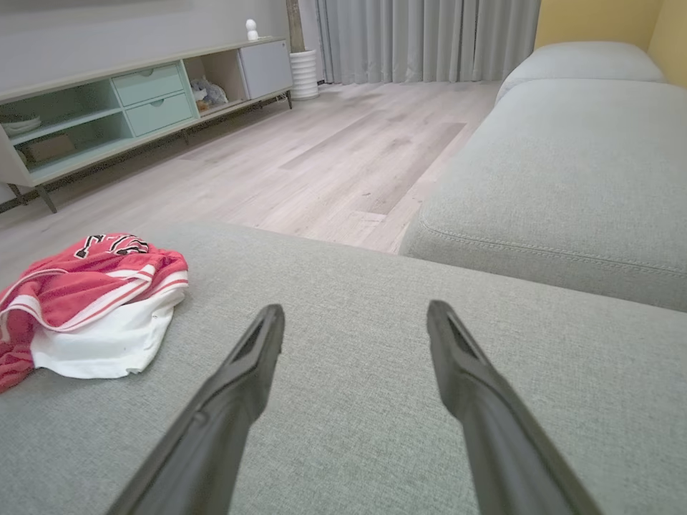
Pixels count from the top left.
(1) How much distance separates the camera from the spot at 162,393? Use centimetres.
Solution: 25.9 centimetres
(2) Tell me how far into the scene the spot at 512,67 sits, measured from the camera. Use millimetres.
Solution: 3080 millimetres
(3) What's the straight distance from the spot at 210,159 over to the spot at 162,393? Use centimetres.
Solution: 203.6 centimetres
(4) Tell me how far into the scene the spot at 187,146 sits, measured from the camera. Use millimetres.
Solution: 2370 millimetres
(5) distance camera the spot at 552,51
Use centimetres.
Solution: 178.4 centimetres
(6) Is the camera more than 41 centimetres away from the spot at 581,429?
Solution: No
